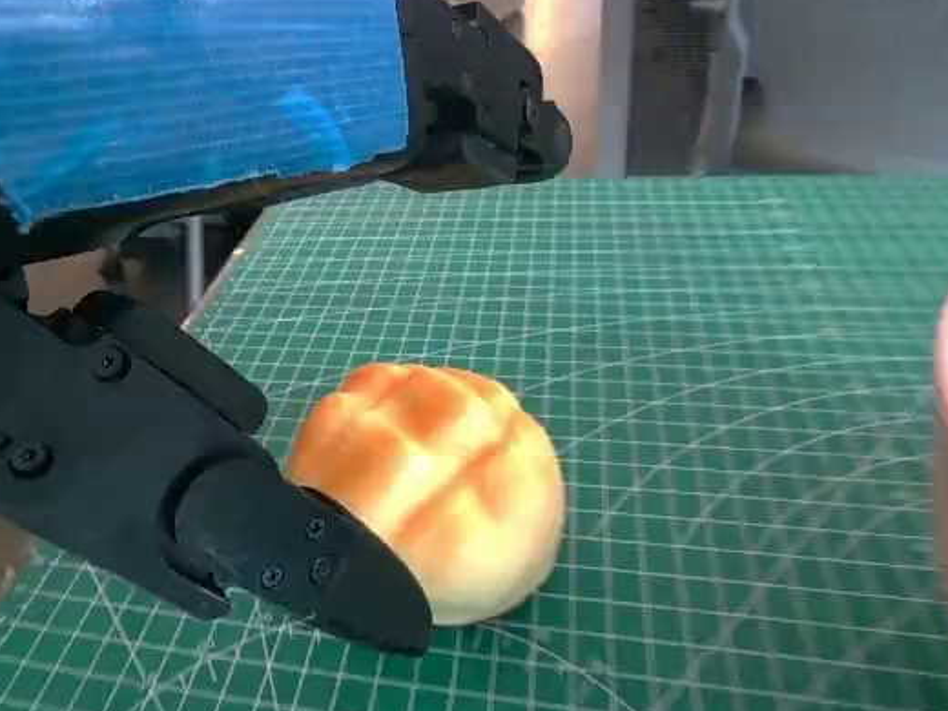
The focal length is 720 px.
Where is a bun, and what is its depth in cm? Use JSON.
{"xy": [434, 489], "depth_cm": 17.4}
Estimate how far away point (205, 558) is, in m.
0.086
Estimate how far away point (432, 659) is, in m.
0.180
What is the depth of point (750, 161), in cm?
99.4
